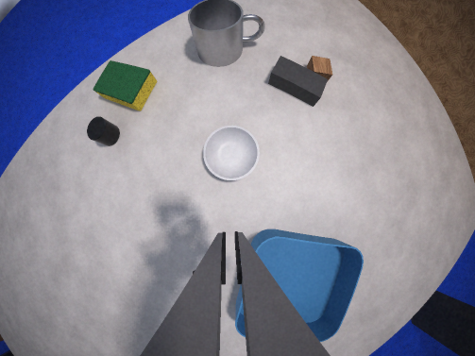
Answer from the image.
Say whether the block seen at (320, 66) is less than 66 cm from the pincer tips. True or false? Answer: True.
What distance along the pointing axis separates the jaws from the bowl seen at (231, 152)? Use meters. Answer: Roughly 0.202 m.
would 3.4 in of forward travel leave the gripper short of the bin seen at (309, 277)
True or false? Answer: True.
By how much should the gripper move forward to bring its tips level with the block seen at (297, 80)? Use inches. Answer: Roughly 7.8 in.
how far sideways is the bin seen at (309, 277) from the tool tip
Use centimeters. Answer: Right: 12.7 cm.
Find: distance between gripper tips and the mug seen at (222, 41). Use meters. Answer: Roughly 0.269 m.
